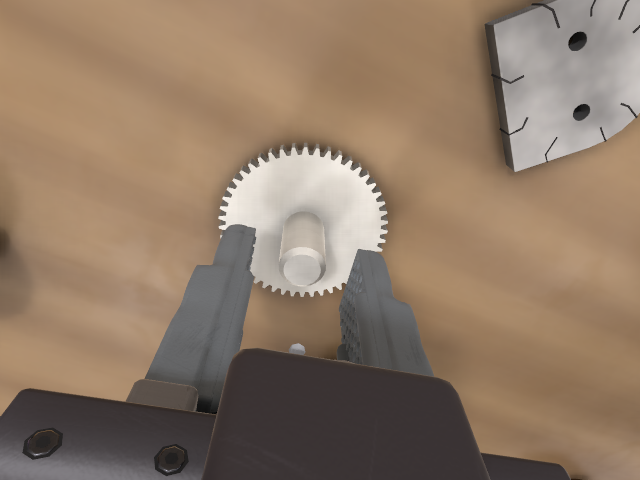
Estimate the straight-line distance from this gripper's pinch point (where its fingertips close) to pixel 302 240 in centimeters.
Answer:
1.1

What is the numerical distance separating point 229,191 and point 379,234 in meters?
0.068

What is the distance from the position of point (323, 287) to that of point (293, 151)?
0.068 metres

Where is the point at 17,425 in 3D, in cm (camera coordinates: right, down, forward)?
(-4.4, 2.7, 6.0)

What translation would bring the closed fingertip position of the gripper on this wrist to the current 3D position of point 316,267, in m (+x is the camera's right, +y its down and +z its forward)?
(0.006, -0.001, -0.001)

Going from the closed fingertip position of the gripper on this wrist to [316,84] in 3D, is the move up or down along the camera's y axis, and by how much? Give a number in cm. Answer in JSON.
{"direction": "up", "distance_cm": 7.1}

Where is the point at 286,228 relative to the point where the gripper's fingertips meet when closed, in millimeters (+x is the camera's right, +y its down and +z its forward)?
(-6, -16, 16)

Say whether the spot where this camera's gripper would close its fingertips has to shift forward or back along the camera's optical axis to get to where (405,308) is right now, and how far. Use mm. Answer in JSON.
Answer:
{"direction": "back", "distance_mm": 32}

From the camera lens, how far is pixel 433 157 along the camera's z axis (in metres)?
0.176

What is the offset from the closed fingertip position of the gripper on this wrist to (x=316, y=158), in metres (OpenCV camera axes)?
(0.006, -0.044, 0.011)

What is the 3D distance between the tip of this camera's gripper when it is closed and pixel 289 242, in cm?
1.1

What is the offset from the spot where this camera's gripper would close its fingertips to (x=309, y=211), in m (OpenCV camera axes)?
(0.003, -0.023, 0.023)

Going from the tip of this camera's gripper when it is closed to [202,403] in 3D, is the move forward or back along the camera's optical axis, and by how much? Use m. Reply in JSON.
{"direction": "back", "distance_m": 0.074}

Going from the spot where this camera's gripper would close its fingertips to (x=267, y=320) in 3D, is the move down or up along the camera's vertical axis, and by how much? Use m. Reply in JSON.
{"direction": "down", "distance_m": 0.031}

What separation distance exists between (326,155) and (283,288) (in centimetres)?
6.9

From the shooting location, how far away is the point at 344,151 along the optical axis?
0.570 feet

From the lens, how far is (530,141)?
164 mm

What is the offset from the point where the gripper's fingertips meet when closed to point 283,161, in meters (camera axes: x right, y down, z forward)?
(-0.007, -0.043, 0.011)

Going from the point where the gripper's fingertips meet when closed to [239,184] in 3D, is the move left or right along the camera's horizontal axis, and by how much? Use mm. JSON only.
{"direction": "left", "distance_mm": 26}

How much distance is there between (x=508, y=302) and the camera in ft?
0.705
